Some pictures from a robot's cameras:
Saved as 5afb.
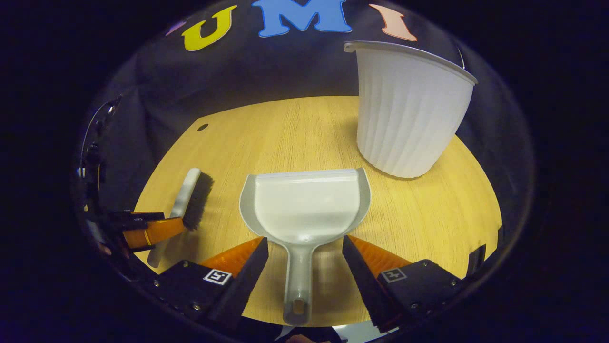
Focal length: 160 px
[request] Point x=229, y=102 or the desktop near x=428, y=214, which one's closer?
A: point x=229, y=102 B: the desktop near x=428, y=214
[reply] B
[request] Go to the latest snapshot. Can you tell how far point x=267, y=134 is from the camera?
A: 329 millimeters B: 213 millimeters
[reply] A
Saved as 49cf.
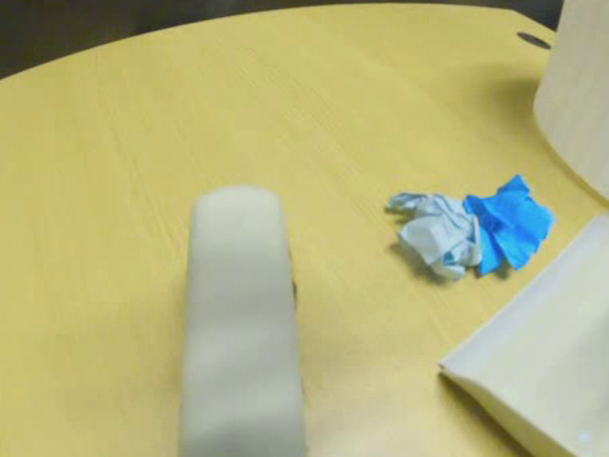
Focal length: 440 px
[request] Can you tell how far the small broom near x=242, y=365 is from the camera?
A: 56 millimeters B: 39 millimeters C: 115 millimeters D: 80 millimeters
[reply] C
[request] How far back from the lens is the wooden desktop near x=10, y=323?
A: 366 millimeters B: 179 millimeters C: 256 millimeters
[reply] B
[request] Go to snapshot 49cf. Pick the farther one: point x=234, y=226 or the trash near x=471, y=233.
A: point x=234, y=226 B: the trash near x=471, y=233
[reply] B
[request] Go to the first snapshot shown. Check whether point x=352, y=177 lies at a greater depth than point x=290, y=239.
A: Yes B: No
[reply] A
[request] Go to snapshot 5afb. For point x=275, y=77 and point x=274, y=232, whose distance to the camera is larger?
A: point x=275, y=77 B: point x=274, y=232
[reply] A
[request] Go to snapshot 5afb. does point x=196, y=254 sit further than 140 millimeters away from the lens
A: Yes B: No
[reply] A
